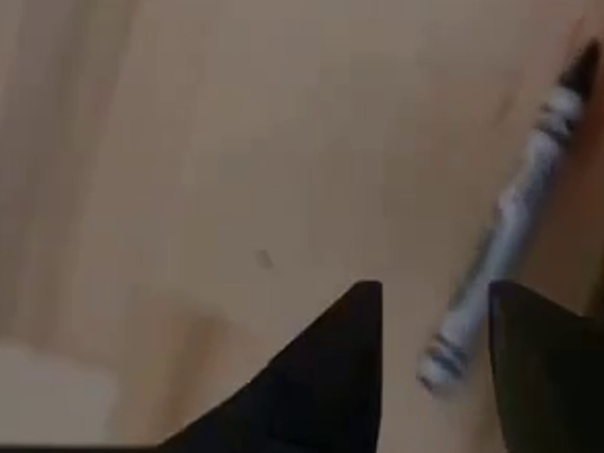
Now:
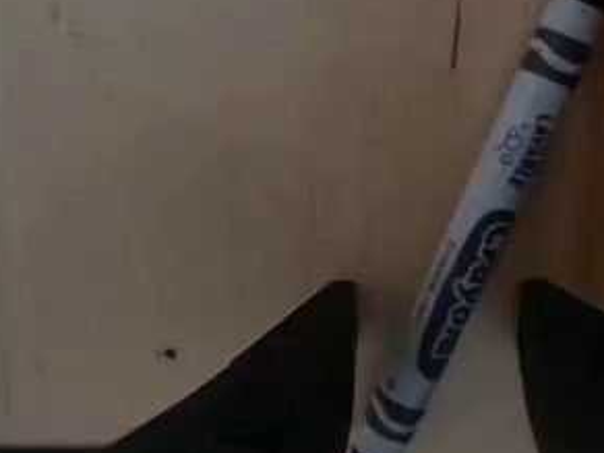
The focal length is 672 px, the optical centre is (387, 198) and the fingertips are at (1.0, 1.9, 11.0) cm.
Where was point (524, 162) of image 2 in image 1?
[529, 190]
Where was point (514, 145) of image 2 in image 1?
[526, 178]
